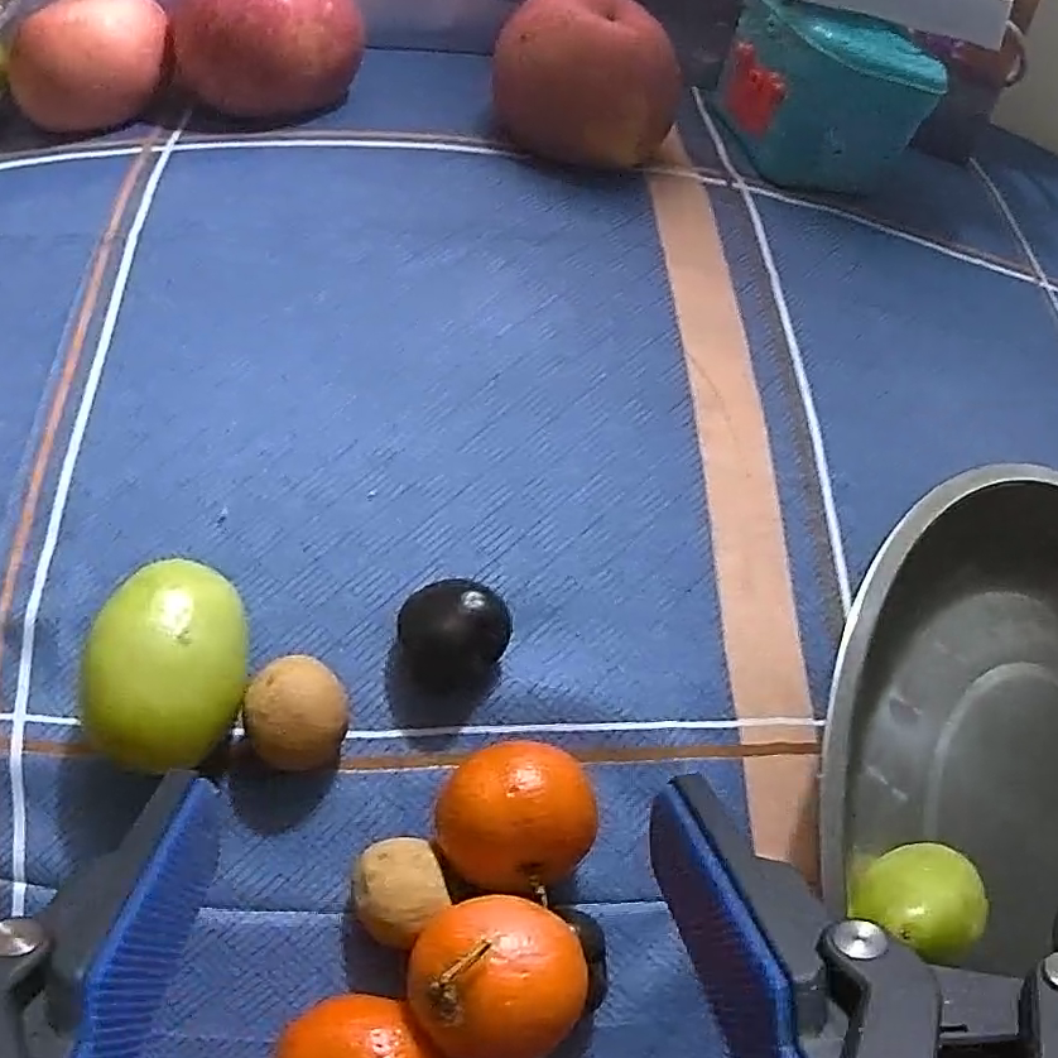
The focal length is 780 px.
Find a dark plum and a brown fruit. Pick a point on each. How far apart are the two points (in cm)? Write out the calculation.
Dark plum: at (453, 633), depth ≈ 18.1 cm
Brown fruit: at (296, 711), depth ≈ 16.9 cm
Difference in the image plane ≈ 3.9 cm
Depth difference = 18.1 − 16.9 = 1.2 cm
Distance = √(difference in the image plane² + depth difference²) = √(3.9² + 1.2²) = 4.1 cm
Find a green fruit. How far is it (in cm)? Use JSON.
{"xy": [163, 660], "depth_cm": 15.8}
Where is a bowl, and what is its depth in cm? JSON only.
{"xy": [1034, 698], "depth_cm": 20.6}
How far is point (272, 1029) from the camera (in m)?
0.16
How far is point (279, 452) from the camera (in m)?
0.22
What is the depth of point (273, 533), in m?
0.21
